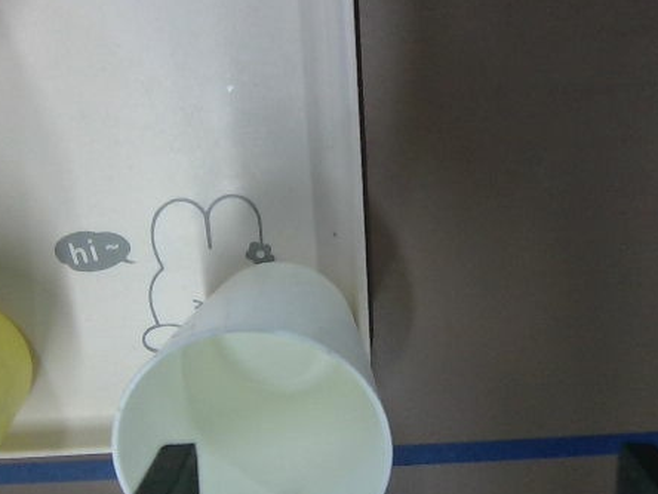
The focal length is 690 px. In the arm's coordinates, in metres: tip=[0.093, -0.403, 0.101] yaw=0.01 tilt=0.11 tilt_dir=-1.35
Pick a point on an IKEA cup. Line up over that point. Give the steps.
IKEA cup: pixel (263, 381)
Going straight down, the gripper lands at: (387, 292)
Error right in the image ≈ -0.051 m
Error up in the image ≈ -0.036 m
Image right, in the arm's axes = (cos(yaw), sin(yaw)) = (cos(0.01), sin(0.01)) = (1.000, 0.010)
Image up, in the arm's axes = (-sin(yaw), cos(yaw)) = (-0.010, 1.000)
Move = error right * image right + error up * image up = -0.051 * (1.000, 0.010) + (-0.036) * (-0.010, 1.000) = (-0.051, -0.037) m
Goal = tip + move = (0.093, -0.403) + (-0.051, -0.037) = (0.042, -0.440) m
Length of the move = sqrt((-0.051)^2 + (-0.037)^2) = 0.063 m
Lined up to begin with (within 0.02 m)? 0.063 >= 0.02, so no
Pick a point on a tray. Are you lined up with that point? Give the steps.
Tray: pixel (135, 132)
Going straight down, the gripper lands at: (387, 292)
Error right in the image ≈ -0.091 m
Error up in the image ≈ 0.066 m
Image right, in the arm's axes = (cos(yaw), sin(yaw)) = (cos(0.01), sin(0.01)) = (1.000, 0.010)
Image up, in the arm's axes = (-sin(yaw), cos(yaw)) = (-0.010, 1.000)
Move = error right * image right + error up * image up = -0.091 * (1.000, 0.010) + 0.066 * (-0.010, 1.000) = (-0.092, 0.065) m
Goal = tip + move = (0.093, -0.403) + (-0.092, 0.065) = (0.001, -0.338) m
Length of the move = sqrt((-0.092)^2 + 0.065^2) = 0.113 m
Lined up (within 0.02 m)? 0.113 >= 0.02, so no
